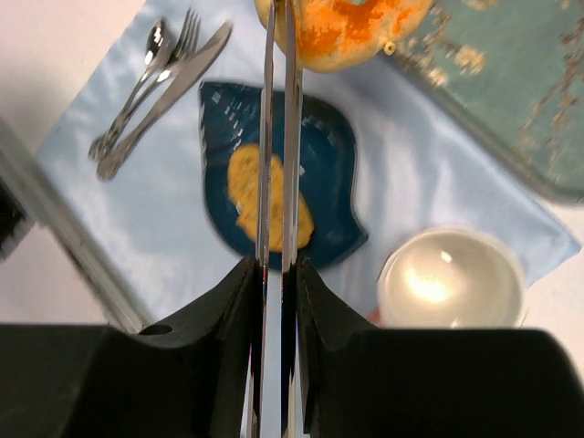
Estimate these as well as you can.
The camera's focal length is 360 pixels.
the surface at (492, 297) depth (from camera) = 211 millimetres.
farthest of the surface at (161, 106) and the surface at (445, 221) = The surface at (161, 106).
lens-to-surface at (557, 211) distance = 289 millimetres.
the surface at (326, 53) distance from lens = 183 millimetres.
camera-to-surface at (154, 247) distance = 399 millimetres.
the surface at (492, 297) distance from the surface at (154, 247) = 332 millimetres.
